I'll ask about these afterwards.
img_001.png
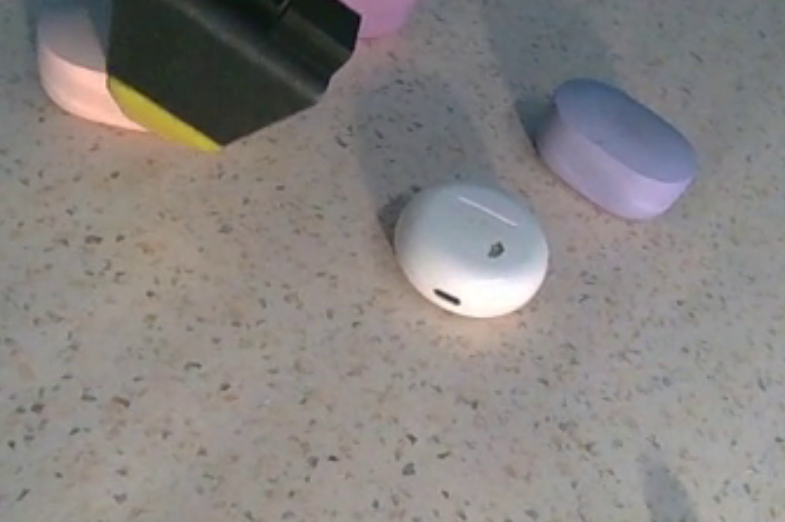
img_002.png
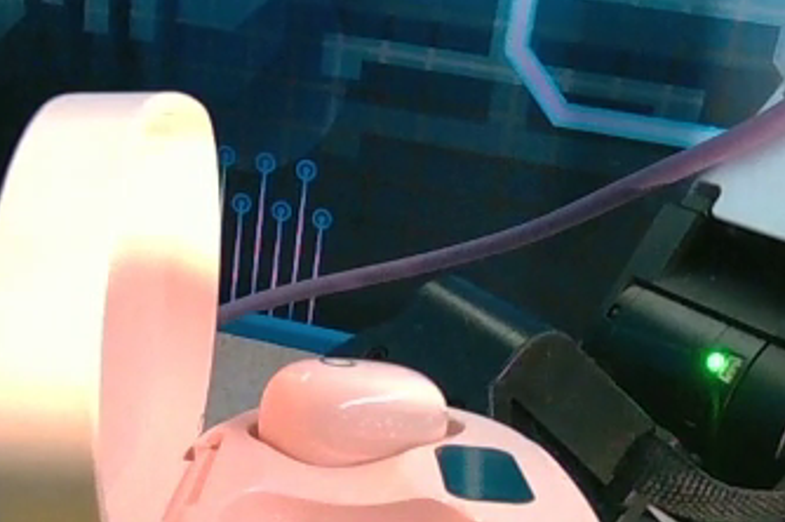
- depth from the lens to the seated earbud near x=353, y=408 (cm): 8.6
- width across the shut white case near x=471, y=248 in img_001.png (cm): 4.9
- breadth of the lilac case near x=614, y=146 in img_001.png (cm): 4.0
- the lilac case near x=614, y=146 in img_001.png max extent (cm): 5.7
